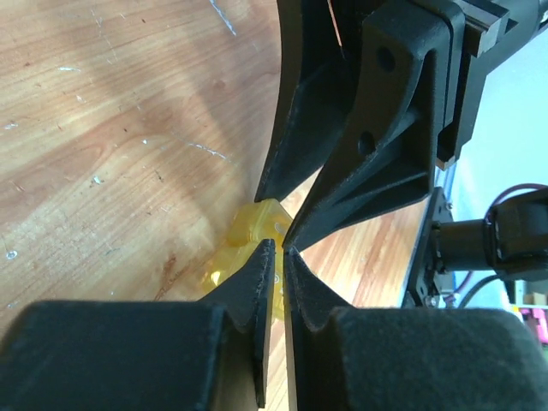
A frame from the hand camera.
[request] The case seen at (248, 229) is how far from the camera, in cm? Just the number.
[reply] 16.9
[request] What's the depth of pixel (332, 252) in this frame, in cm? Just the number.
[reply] 26.0
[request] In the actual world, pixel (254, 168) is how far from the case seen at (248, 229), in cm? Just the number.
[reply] 5.2
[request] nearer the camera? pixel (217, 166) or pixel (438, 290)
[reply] pixel (217, 166)
